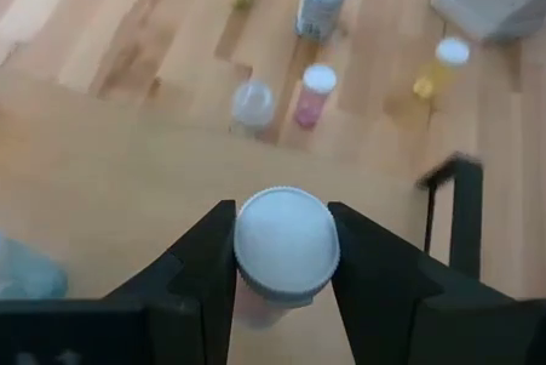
Prompt: Seen from the camera, does the pink medicine bottle appear closer or farther than the white cap near (285, 241)? Format: JSON
Response: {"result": "farther"}

Prompt: Does the white cap near (285, 241) come in wider than 5 cm? Format: JSON
Response: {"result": false}

Prompt: If you start at the pink medicine bottle and move toward the white cap near (285, 241) in the picture, do you go down or up? Format: JSON
Response: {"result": "down"}

